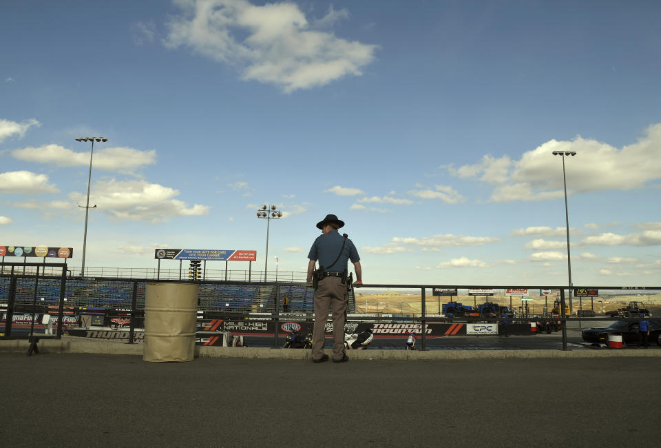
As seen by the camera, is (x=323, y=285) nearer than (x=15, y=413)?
No

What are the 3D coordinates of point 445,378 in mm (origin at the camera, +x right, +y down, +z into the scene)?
(1318, 1769, 5516)

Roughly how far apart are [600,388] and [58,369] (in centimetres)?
602

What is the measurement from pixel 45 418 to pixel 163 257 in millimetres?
60270

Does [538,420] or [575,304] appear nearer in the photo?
[538,420]

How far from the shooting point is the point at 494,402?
13.7 ft

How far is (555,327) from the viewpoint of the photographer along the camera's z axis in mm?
31953

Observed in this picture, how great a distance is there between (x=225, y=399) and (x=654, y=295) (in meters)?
9.35

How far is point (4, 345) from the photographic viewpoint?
7.41 m

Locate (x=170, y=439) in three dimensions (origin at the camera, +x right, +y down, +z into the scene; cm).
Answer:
(-101, 135, 302)

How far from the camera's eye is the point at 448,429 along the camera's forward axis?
3.32m

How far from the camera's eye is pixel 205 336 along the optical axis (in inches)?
658

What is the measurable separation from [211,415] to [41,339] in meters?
5.50

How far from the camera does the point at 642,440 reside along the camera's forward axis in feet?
10.2

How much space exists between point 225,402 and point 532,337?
27801mm

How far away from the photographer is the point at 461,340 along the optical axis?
25562mm

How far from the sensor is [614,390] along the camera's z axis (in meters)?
4.82

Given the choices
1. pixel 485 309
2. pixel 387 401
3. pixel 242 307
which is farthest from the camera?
pixel 242 307

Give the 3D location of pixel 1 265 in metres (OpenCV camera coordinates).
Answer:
(-6.28, 0.78, 9.16)

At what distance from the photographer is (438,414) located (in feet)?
12.2

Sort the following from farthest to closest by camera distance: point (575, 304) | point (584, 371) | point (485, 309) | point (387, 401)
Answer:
point (575, 304), point (485, 309), point (584, 371), point (387, 401)

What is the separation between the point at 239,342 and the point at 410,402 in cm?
1199
